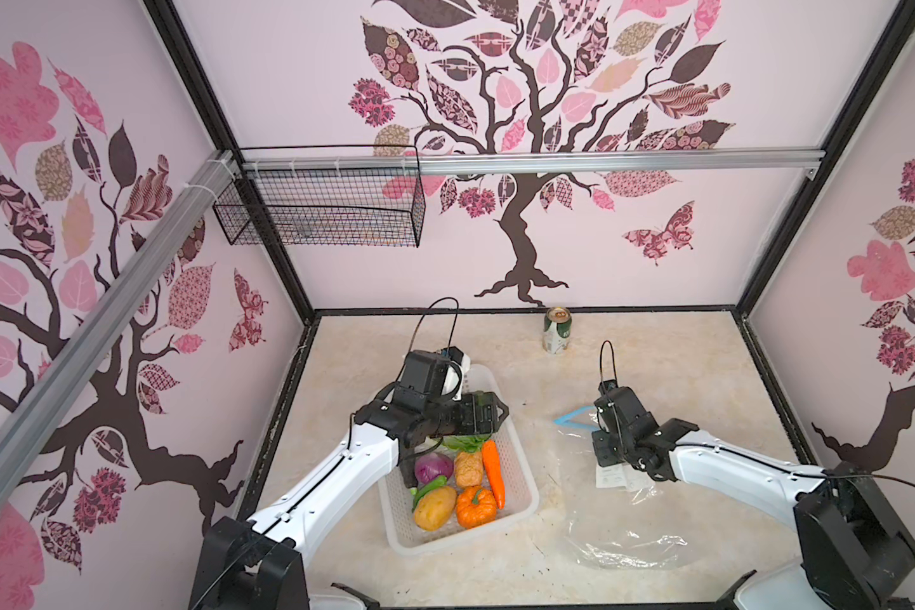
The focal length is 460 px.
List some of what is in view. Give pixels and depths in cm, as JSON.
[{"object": "green beverage can", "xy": [556, 329], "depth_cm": 106.7}]
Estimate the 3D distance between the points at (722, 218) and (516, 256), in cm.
50.1
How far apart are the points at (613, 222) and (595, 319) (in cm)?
26.1
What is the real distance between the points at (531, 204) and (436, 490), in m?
0.654
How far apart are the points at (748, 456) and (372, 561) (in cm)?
66.6
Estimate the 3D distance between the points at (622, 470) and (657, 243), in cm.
58.9
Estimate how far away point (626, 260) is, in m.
1.177
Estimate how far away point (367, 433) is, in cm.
57.1
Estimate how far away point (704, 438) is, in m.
0.613
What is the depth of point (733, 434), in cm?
100.9
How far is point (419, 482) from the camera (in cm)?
89.9
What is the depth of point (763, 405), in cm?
105.2
